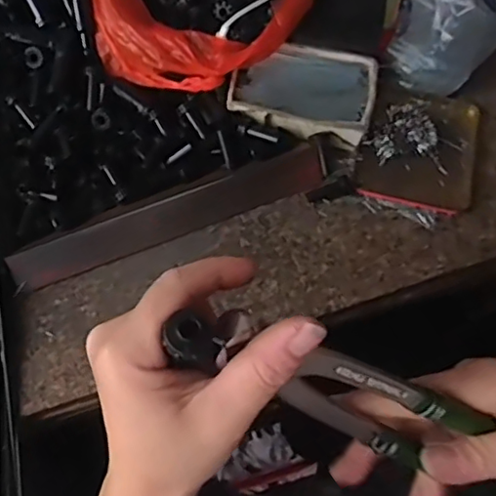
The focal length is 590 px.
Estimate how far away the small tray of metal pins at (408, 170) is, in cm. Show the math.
Edge pixels: (358, 148), (474, 173)
Actual size: about 10.7 cm
Apparent size = sqrt((474 - 358)^2 + (173 - 148)^2) = 119 px
Distance = focal length * actual size / apparent size = 590 * 10.7 / 119 = 53.1 cm
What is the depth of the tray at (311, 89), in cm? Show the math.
Edge pixels: (231, 78), (374, 103)
Actual size: about 13.6 cm
Apparent size = sqrt((374 - 231)^2 + (103 - 78)^2) = 145 px
Distance = focal length * actual size / apparent size = 590 * 13.6 / 145 = 55.3 cm
